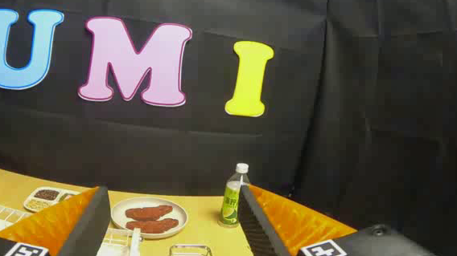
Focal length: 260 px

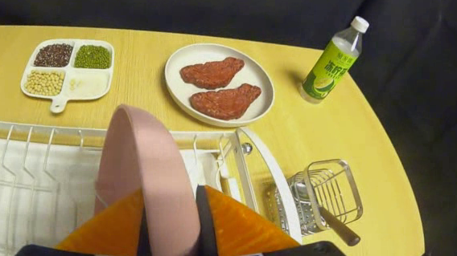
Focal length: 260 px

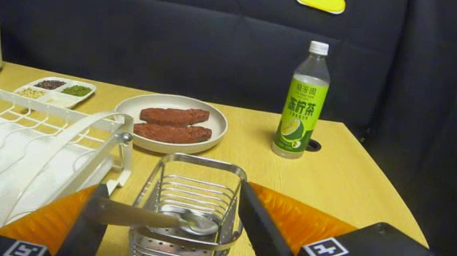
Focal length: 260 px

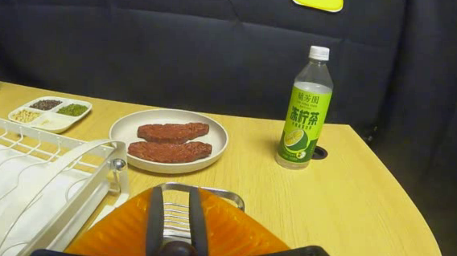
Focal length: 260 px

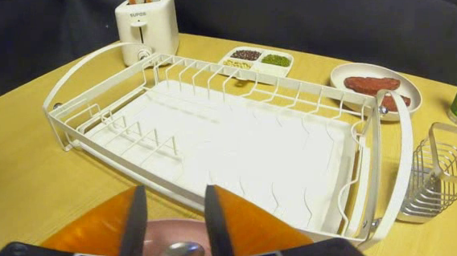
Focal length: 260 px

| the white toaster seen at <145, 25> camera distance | 0.486 m. |
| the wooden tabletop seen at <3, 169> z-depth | 0.303 m. |
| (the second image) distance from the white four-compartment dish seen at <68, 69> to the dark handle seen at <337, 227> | 0.467 m. |
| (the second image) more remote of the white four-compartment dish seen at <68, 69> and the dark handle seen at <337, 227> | The white four-compartment dish. |
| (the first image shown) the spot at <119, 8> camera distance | 0.697 m. |
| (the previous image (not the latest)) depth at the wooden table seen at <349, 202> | 0.347 m. |
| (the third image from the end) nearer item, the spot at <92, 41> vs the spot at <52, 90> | The spot at <52, 90>. |
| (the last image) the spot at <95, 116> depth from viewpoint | 0.397 m. |
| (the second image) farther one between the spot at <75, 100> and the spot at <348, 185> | The spot at <348, 185>. |
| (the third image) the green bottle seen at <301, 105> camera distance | 0.397 m. |
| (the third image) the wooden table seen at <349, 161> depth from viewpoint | 0.456 m. |
